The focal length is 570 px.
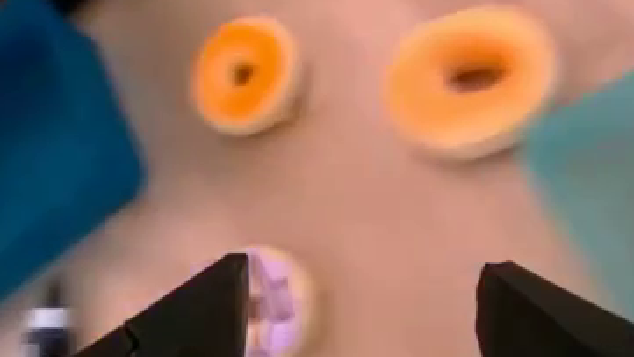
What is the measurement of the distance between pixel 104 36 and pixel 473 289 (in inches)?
14.74

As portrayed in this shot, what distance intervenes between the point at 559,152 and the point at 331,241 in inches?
5.76

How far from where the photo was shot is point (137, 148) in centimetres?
45.2

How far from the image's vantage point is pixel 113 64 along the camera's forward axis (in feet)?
1.59

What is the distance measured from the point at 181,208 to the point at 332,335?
151 millimetres

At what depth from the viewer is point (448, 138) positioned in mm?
313

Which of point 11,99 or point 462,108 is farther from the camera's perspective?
point 11,99

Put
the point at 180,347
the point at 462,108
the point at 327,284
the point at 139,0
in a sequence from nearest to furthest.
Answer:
the point at 180,347 < the point at 462,108 < the point at 327,284 < the point at 139,0

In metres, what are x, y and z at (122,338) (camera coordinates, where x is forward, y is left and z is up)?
(0.070, 0.024, -0.020)

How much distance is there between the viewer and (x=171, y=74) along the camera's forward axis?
45.5 centimetres

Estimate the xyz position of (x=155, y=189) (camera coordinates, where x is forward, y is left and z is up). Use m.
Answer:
(0.439, 0.124, -0.008)

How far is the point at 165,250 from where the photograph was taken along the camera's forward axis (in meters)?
0.42

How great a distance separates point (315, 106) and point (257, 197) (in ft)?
0.25

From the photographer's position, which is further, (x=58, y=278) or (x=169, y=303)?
(x=58, y=278)

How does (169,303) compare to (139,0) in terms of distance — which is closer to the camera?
(169,303)

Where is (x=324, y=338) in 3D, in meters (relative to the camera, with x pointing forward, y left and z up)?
(0.357, -0.004, -0.100)

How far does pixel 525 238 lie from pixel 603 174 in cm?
5.3

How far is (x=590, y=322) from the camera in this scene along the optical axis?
76 mm

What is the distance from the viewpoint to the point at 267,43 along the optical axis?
387mm

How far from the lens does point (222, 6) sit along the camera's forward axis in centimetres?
44.7

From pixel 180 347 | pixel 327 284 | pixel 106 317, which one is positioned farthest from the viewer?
pixel 106 317

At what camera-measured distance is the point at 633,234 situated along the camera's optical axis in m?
0.30

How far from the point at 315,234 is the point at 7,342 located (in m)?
0.29
